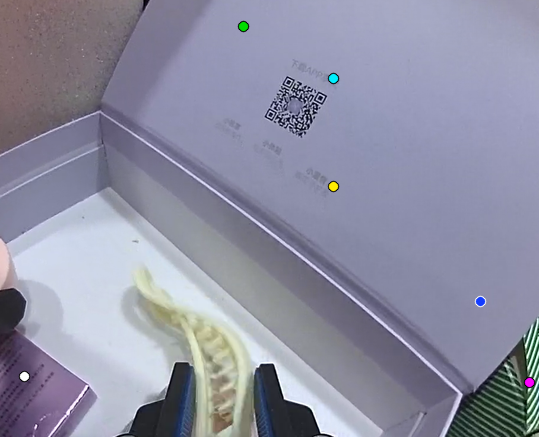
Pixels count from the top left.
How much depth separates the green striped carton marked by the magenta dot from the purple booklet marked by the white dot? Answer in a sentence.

The purple booklet marked by the white dot is more remote from the camera than the green striped carton marked by the magenta dot by 21 mm.

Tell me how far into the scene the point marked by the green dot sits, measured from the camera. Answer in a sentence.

From the viewpoint of this photo, the point marked by the green dot is 142 mm away.

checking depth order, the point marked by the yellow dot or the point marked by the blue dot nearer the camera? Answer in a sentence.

Between the point marked by the blue dot and the point marked by the yellow dot, the nearer to the camera turns out to be the point marked by the blue dot.

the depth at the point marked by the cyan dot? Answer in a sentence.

The distance from the camera to the point marked by the cyan dot comes out to 126 mm.

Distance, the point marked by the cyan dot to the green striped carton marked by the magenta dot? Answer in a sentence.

As the crow flies, the point marked by the cyan dot to the green striped carton marked by the magenta dot is 126 mm.

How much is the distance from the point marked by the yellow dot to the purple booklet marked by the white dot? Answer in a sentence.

The segment joining the point marked by the yellow dot and the purple booklet marked by the white dot has a length of 141 mm.

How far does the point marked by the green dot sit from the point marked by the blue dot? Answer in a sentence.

The point marked by the blue dot and the point marked by the green dot sit about 139 mm from each other.

